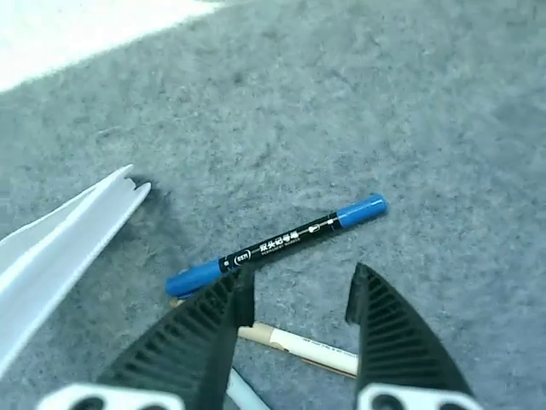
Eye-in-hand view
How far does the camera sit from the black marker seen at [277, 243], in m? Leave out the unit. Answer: 0.214
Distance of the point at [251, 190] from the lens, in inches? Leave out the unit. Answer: 8.9
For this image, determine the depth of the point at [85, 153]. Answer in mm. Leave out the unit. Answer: 256
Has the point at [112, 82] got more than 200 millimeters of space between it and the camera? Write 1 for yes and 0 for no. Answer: 1
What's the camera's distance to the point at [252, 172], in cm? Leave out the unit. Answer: 22.6
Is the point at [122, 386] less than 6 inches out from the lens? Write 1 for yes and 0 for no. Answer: 1
